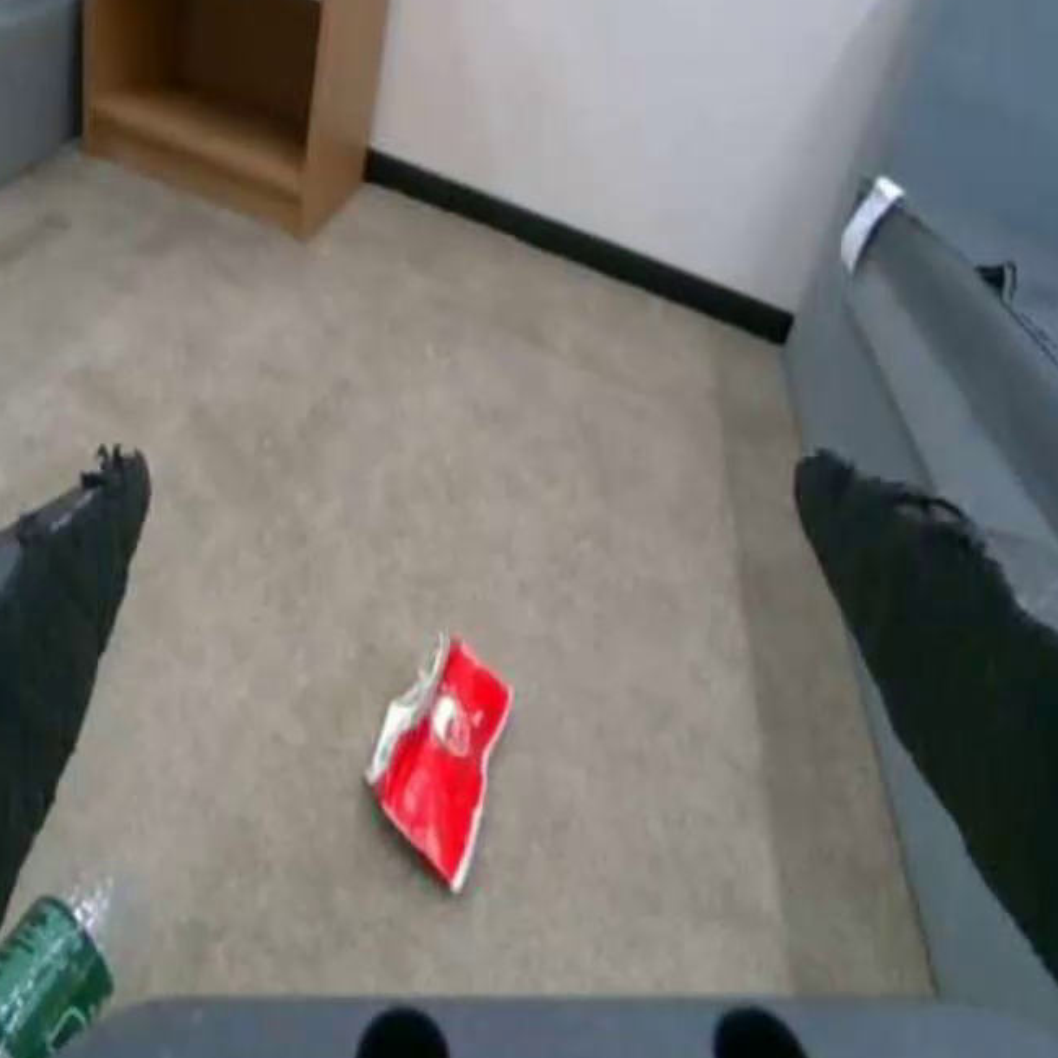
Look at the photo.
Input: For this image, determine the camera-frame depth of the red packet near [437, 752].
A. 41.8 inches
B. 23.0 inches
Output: B. 23.0 inches
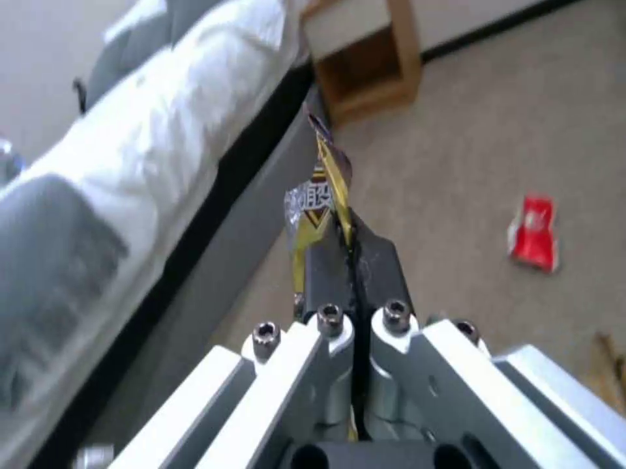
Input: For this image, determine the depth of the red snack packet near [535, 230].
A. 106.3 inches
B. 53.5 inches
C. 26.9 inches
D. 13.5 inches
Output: C. 26.9 inches
